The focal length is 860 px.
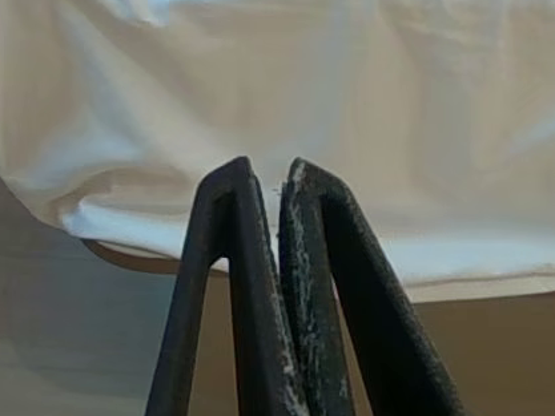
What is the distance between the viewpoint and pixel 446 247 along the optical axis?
68.1cm

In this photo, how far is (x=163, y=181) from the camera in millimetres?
674

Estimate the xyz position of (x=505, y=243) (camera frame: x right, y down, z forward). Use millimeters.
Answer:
(172, 28, 677)

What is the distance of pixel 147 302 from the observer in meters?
1.089

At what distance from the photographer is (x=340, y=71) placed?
0.622 m

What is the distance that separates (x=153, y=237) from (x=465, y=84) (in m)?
0.263

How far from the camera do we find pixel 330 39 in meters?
0.612

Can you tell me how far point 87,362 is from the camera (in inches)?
39.42

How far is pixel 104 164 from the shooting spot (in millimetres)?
669

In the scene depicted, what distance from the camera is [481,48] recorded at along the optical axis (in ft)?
1.987

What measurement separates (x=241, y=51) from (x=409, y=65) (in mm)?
119

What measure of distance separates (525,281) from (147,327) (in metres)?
0.519

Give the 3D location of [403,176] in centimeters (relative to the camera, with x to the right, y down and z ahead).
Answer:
(9.3, -2.4, 66.2)

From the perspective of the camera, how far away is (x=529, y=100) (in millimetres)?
622

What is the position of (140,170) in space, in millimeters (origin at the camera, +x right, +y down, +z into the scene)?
(-109, -28, 667)
